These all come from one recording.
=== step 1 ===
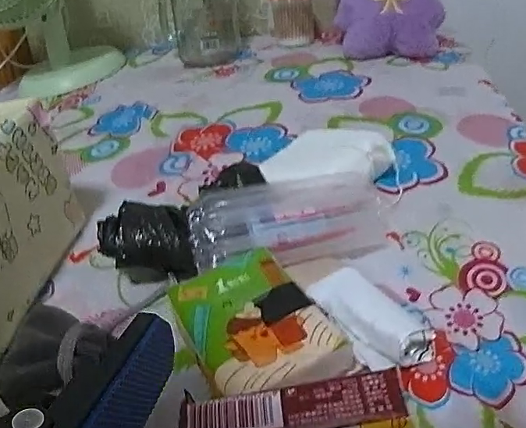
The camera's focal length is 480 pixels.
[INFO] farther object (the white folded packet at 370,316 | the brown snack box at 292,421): The white folded packet
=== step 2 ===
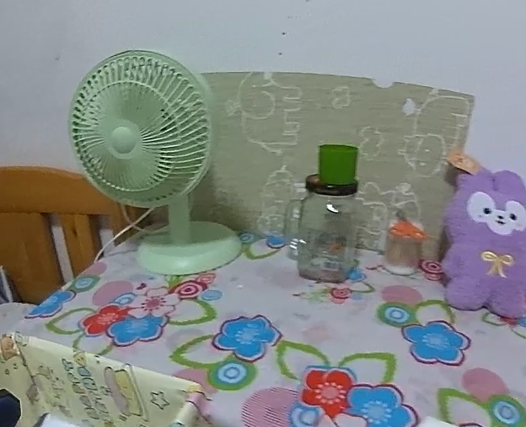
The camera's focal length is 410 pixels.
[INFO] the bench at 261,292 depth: 0.539 m
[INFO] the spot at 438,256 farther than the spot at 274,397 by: 0.283 m
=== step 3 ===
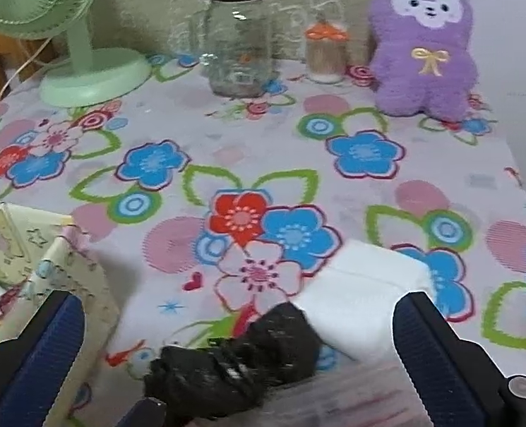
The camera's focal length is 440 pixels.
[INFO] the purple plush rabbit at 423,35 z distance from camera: 0.457 m
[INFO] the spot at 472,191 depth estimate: 0.396 m
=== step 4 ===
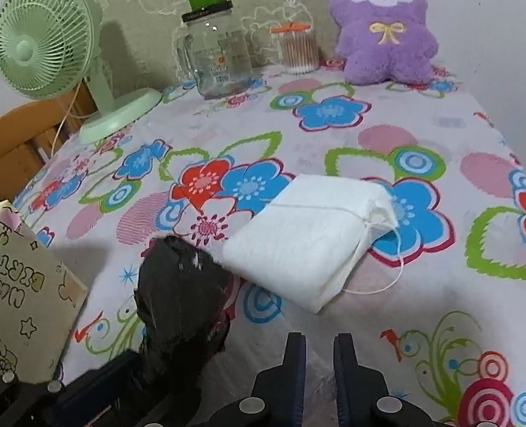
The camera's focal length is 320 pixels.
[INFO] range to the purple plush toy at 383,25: 0.337 m
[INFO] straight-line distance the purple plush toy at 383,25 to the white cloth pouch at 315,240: 0.334 m
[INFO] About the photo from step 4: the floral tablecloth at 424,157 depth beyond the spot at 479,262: 0.085 m
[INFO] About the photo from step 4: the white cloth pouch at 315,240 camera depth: 0.161 m
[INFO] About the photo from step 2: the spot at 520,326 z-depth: 0.447 m
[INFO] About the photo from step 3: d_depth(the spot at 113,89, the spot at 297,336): 0.304 m
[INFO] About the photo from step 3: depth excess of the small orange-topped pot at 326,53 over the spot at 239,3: 0.082 m
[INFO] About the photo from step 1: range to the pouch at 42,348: 0.192 m
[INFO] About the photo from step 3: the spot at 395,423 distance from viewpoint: 0.235 m
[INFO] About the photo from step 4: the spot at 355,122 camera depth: 0.301 m
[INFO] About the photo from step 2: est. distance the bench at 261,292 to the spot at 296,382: 0.182 m
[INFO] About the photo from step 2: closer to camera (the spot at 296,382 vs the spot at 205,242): The spot at 296,382
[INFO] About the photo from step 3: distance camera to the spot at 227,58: 0.497 m
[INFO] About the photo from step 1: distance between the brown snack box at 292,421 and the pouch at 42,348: 0.121 m
